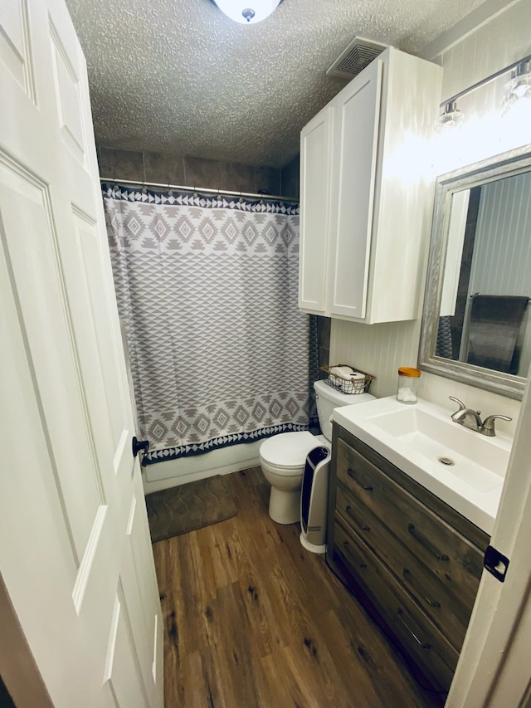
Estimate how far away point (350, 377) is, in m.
1.66
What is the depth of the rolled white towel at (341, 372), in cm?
173.6
